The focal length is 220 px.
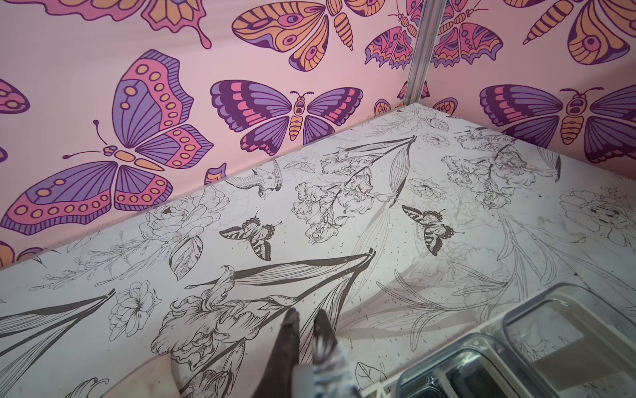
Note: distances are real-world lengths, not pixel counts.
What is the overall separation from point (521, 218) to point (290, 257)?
0.350 meters

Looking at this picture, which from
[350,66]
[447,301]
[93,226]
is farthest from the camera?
[350,66]

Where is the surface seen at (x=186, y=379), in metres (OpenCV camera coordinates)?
(-0.116, 0.166, 0.214)

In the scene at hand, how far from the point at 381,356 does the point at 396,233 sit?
0.155 meters

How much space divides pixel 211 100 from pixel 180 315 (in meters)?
0.320

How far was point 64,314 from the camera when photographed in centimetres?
26.4

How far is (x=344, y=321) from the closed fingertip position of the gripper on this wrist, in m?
0.174

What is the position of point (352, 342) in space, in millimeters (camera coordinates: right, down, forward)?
(47, 142, 230)

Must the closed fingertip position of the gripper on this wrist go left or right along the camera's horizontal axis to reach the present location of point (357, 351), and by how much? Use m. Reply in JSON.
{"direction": "right", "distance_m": 0.050}

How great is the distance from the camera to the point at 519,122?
50.7 cm

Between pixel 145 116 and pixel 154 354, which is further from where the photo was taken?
pixel 145 116

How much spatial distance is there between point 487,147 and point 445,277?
0.349 meters

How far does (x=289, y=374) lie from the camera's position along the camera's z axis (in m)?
0.062

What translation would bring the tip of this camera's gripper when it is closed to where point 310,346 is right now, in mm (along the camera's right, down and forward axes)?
(3, 95, 135)

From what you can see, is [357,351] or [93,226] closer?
[357,351]

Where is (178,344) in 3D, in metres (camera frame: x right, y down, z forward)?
(-0.137, 0.149, 0.236)

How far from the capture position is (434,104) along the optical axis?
0.650 m

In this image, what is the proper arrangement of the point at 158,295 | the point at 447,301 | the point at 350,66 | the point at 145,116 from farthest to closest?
the point at 350,66
the point at 145,116
the point at 158,295
the point at 447,301

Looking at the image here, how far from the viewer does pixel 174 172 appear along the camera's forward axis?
1.369 feet

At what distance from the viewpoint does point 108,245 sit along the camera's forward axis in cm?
33.6

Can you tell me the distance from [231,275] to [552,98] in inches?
26.57

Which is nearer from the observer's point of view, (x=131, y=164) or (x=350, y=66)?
(x=131, y=164)

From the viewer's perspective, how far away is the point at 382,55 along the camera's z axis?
55.9cm

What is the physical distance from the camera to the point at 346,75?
0.531 metres

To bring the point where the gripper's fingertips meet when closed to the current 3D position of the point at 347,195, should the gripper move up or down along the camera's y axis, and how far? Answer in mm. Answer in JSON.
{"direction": "up", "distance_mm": 50}

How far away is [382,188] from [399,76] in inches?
15.89

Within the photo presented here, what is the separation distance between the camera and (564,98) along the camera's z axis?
43.6 centimetres
